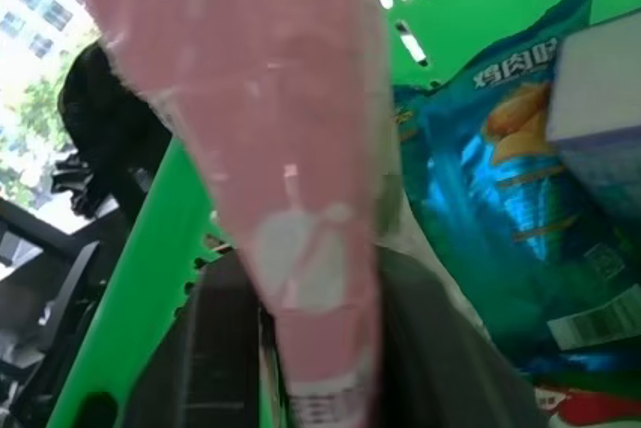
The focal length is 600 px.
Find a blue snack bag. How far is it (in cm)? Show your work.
Position in the image: (519, 234)
Endpoints: (488, 48), (556, 363)
Size in the image = sqrt((556 - 488)**2 + (363 - 48)**2) = 322 px
Physical size ~ 12.3 cm
Depth = focal length * physical size / size in the image = 600 * 12.3 / 322 = 22.9 cm
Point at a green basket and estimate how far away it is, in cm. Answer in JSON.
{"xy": [432, 30], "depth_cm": 29.4}
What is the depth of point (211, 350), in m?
0.07
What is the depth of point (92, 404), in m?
0.23
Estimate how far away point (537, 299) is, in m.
0.21
